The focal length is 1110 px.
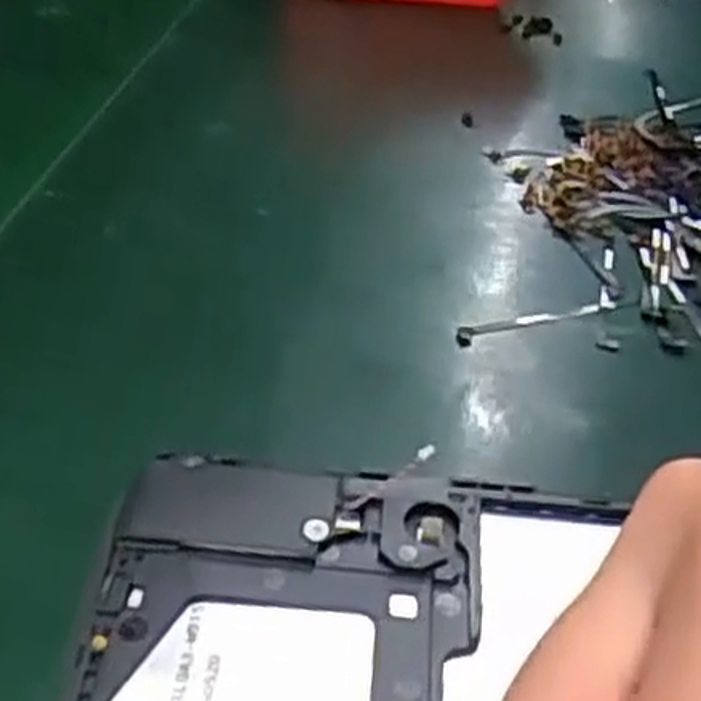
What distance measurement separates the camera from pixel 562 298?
32.4 cm

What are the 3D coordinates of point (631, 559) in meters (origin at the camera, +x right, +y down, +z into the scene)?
(0.039, 0.029, 0.155)

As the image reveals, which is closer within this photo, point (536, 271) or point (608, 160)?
point (536, 271)

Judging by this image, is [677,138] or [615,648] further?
[677,138]

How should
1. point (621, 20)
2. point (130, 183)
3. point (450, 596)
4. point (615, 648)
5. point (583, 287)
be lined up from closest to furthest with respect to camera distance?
point (615, 648)
point (450, 596)
point (583, 287)
point (130, 183)
point (621, 20)

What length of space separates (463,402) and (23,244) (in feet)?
0.46

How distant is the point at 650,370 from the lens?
0.30 m

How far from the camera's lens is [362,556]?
0.696 feet

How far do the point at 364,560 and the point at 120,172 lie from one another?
0.656 ft

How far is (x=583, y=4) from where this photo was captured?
0.50 m

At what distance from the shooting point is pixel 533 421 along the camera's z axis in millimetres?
278

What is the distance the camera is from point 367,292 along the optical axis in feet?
1.08

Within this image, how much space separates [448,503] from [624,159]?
21.0 cm

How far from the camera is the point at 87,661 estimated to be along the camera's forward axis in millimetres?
193

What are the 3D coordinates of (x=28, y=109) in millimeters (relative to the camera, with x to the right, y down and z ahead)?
(-347, -260, 1196)

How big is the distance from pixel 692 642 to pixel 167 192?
27.0 cm

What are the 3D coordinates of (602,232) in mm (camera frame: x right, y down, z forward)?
(82, -38, 355)

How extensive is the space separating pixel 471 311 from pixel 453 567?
120 millimetres

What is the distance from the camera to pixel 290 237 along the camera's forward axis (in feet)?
1.14

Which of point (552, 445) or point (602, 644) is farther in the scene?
point (552, 445)

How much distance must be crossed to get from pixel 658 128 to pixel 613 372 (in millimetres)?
149

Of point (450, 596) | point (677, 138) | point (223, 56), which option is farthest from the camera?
point (223, 56)

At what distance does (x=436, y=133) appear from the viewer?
15.71 inches
